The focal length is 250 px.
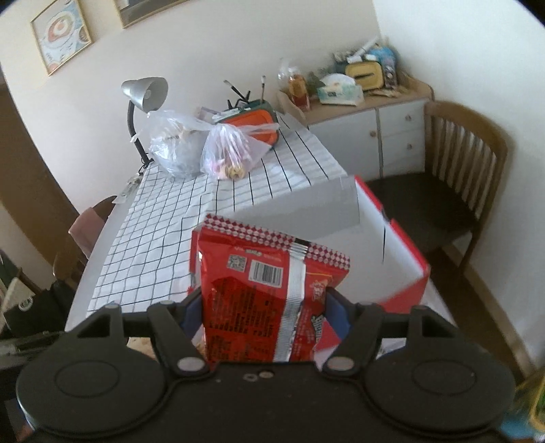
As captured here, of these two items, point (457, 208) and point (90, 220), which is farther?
point (90, 220)

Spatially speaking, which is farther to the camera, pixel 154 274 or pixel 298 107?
pixel 298 107

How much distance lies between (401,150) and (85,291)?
1.236 metres

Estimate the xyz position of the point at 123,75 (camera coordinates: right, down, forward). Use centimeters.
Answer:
(-63.3, -68.8, 82.4)

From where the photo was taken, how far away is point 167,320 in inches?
3.12

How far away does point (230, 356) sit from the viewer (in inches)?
4.64

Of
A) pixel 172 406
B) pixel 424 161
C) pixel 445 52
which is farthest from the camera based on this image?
pixel 424 161

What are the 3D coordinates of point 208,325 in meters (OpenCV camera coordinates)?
(-0.030, 0.046, 0.119)

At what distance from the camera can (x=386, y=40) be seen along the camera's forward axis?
871 mm

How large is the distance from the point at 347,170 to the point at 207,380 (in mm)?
1013

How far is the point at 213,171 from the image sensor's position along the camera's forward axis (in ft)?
2.340

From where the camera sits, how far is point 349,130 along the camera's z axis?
2.794ft

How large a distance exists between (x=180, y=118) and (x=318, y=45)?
2.529ft

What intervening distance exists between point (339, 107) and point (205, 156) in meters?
0.537

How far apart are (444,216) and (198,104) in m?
1.102

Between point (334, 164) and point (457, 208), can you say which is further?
point (457, 208)

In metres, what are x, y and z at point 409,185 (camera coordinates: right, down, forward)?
(0.591, -0.196, 0.934)

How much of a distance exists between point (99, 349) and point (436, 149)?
1.186 metres

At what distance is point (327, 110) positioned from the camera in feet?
2.825

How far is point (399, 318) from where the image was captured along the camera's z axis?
0.268 feet

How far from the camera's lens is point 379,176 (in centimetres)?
100.7

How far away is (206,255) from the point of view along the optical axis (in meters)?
0.125

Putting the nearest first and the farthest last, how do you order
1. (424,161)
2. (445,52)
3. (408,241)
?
(408,241), (445,52), (424,161)
